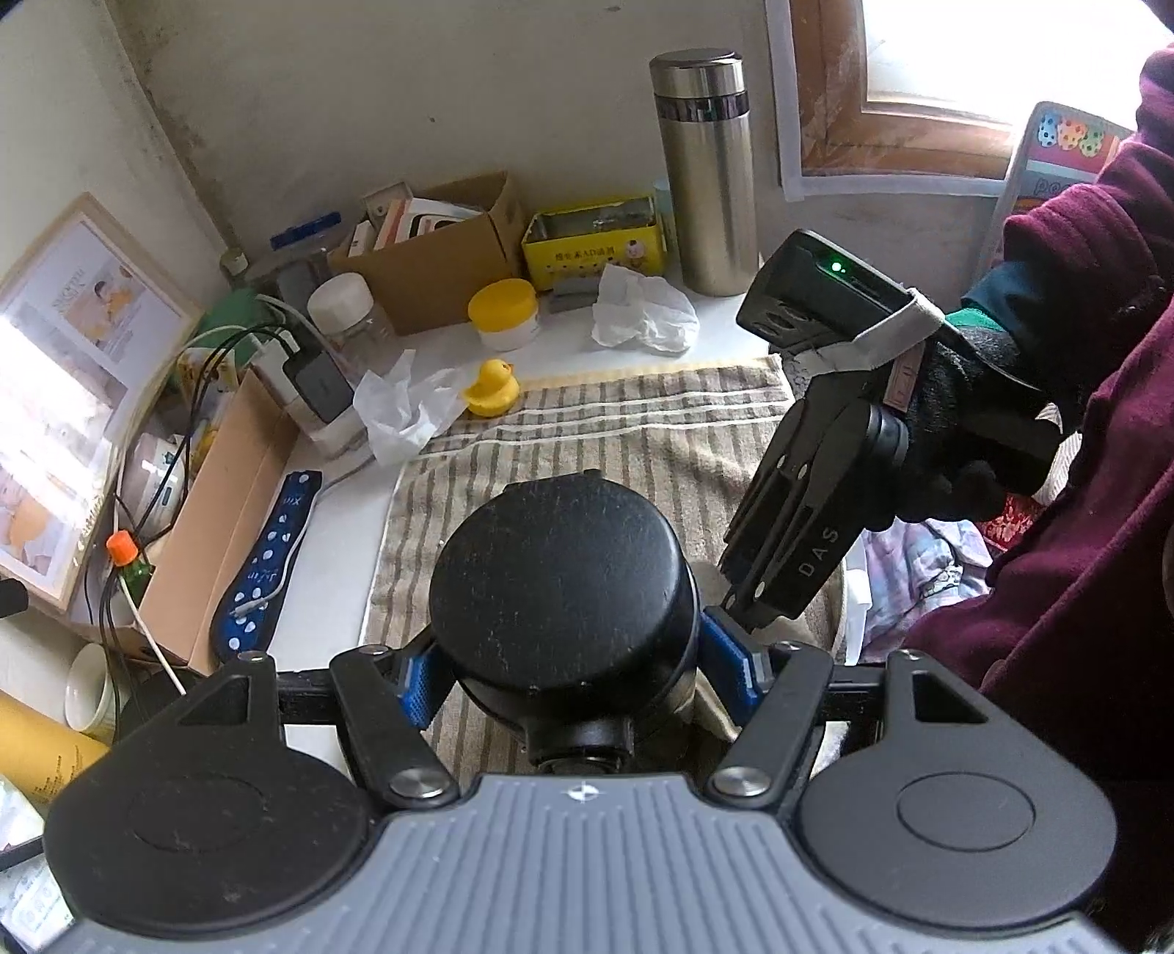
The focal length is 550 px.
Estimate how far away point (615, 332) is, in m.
0.493
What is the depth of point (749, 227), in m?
0.462
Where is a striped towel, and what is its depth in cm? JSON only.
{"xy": [660, 439], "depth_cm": 40.5}
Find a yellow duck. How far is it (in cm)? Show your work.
Location: (491, 386)
Endpoints: (476, 417), (511, 366)
Span in pixels = √((511 − 476)² + (417 − 366)²) = 62 px
True span ≈ 5.2 cm
Distance from the camera = focal length × true span ÷ span in pixels = 550 × 5.2 ÷ 62 = 46.1 cm
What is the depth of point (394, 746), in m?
0.069
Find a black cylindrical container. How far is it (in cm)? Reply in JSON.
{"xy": [560, 587], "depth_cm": 10.8}
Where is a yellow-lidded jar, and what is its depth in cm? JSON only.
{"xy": [503, 312], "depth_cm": 50.1}
